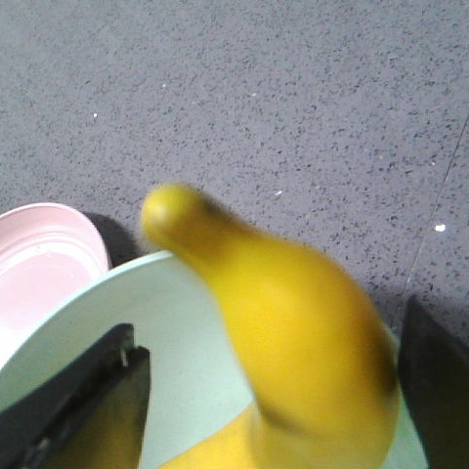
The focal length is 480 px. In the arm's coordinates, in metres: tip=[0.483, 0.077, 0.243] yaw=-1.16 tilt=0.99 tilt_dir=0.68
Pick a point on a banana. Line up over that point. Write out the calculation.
Banana: at (310, 341)
Spot straight below the gripper: (273, 355)
Gap right in the picture ≈ 0.012 m
Gap up in the picture ≈ -0.002 m
Picture right, in the arm's axes = (cos(yaw), sin(yaw)) = (cos(-1.16), sin(-1.16)) = (0.399, -0.917)
Picture up, in the arm's axes = (-sin(yaw), cos(yaw)) = (0.917, 0.399)
Move = gap right * picture right + gap up * picture up = 0.012 * (0.399, -0.917) + (-0.002) * (0.917, 0.399) = (0.003, -0.012) m
New position = tip + move = (0.483, 0.077) + (0.003, -0.012) = (0.486, 0.065) m
Length of the move = sqrt(0.003^2 + (-0.012)^2) = 0.012 m
Already lined up (within 0.02 m)? 0.012 < 0.02, so yes
